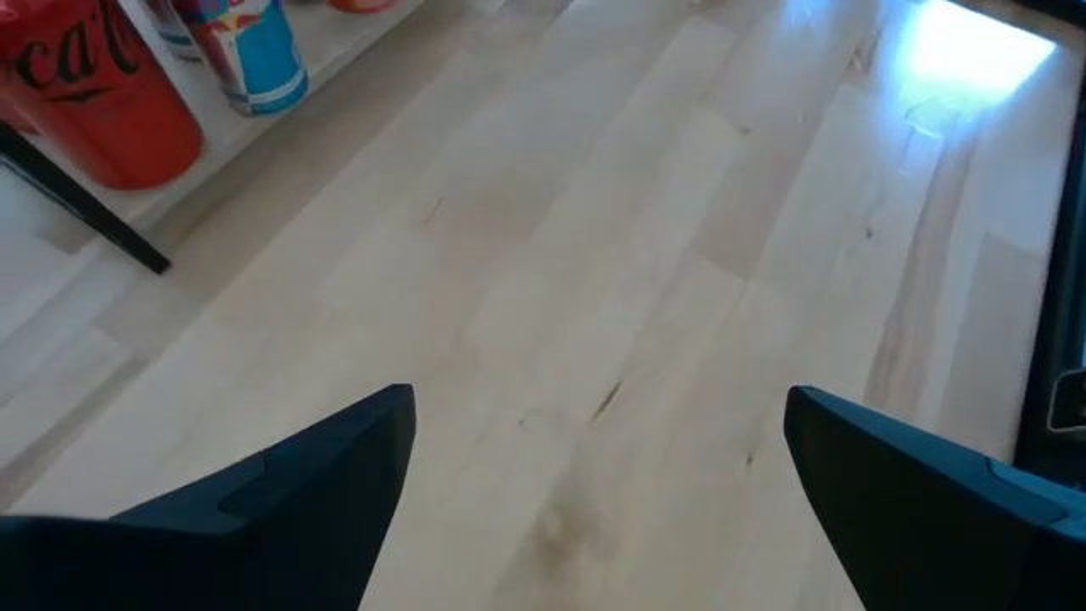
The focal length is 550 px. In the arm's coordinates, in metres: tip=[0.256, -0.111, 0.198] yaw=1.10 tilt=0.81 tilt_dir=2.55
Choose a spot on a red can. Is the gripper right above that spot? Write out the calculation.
Red can: at (85, 82)
Where the gripper would land: (520, 516)
Gap right in the image ≈ -0.209 m
Gap up in the image ≈ 0.171 m
Image right, in the arm's axes = (cos(yaw), sin(yaw)) = (cos(1.10), sin(1.10)) = (0.454, 0.891)
Image up, in the arm's axes = (-sin(yaw), cos(yaw)) = (-0.891, 0.454)
Move = gap right × image right + gap up × image up = -0.209 × (0.454, 0.891) + 0.171 × (-0.891, 0.454) = (-0.247, -0.109) m
Goal = tip + move = (0.256, -0.111) + (-0.247, -0.109) = (0.009, -0.220) m
Length of the move = √((-0.247)² + (-0.109)²) = 0.270 m
Lined up (within 0.02 m)? 0.270 ≥ 0.02, so no
